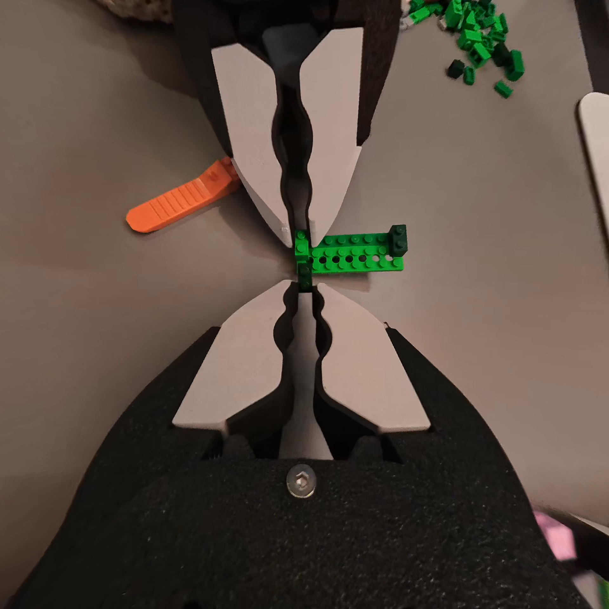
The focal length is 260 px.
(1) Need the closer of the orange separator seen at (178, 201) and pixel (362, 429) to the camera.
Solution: pixel (362, 429)
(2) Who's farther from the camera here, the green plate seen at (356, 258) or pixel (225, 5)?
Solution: green plate seen at (356, 258)
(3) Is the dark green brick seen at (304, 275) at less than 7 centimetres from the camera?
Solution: no
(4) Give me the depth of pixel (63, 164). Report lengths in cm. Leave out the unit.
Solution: 15
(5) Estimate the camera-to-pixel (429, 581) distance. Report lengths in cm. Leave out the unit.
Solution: 4
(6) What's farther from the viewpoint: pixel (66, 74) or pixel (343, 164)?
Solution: pixel (66, 74)
